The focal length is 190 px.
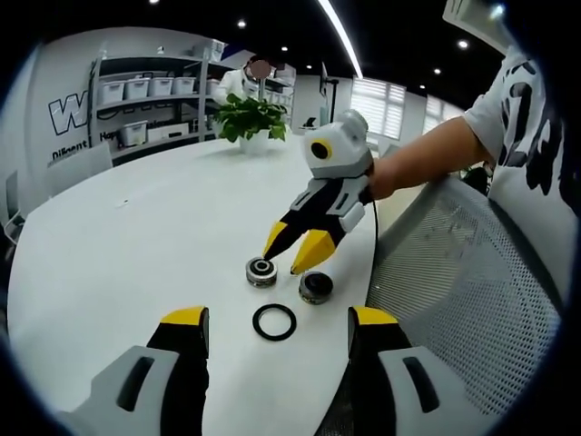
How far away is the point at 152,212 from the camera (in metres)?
0.366

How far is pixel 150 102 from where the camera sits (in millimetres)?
1456

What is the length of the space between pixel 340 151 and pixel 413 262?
19.7cm

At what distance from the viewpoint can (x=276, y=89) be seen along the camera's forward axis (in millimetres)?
3704

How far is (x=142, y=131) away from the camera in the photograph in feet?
5.146

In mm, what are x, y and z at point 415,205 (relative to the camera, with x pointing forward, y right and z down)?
(300, 241, -30)

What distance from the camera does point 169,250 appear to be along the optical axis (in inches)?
10.73

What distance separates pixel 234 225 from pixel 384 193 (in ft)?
0.866

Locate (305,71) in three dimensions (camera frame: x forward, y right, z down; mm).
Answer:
(4238, 549, -4281)

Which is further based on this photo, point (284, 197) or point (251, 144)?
point (251, 144)

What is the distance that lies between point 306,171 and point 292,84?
4.264m

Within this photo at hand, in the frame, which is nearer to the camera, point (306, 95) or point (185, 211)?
point (185, 211)

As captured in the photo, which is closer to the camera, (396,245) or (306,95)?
(396,245)

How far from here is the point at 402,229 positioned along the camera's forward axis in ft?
1.029

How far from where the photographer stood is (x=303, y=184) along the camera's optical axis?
1.880 ft

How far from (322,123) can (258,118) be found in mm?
1384

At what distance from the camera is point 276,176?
616 millimetres

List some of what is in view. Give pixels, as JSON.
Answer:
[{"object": "ring", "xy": [274, 322]}]
